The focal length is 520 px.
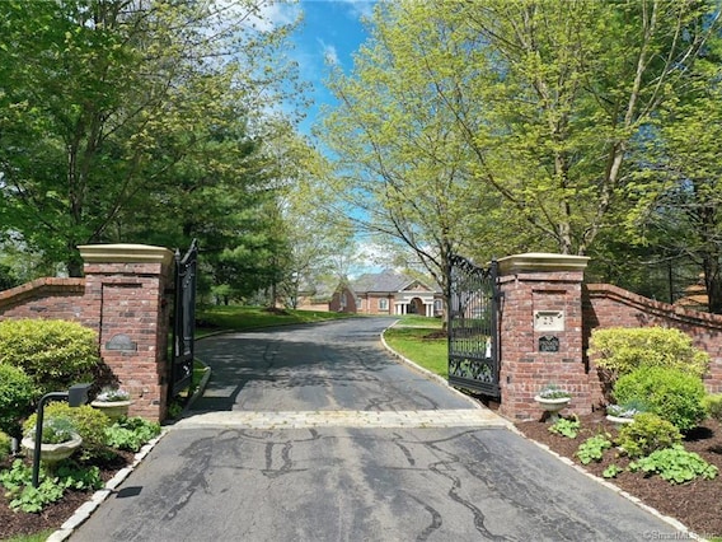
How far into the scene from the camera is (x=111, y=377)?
283 inches

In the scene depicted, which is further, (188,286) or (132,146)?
(132,146)

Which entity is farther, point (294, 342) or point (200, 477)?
point (294, 342)

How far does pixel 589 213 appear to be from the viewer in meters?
12.9

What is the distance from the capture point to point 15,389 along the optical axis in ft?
18.6

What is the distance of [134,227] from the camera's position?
811 inches

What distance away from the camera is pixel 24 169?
38.0 ft

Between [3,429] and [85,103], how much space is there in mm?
7324

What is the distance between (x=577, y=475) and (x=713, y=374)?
4.30 meters

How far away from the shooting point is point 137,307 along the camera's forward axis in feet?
24.0

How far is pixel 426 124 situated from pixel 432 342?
8.16 metres

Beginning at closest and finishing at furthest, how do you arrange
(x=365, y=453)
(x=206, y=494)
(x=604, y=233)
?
(x=206, y=494) → (x=365, y=453) → (x=604, y=233)

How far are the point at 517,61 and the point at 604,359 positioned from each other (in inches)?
341

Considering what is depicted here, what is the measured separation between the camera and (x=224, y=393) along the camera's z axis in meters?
9.46

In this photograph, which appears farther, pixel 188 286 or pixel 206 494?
pixel 188 286

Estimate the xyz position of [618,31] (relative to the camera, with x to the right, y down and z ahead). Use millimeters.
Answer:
(5827, -5431, 11974)

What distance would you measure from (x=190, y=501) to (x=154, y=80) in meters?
10.4

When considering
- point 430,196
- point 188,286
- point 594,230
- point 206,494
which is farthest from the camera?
point 430,196

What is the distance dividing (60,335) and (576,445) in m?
6.71

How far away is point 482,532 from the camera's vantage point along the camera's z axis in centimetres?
422

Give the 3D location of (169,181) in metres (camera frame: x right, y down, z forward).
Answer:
(-6.67, -3.12, 17.92)

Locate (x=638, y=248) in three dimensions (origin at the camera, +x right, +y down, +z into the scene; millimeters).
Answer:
(8715, -699, 16616)

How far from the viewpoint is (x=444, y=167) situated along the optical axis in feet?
51.2
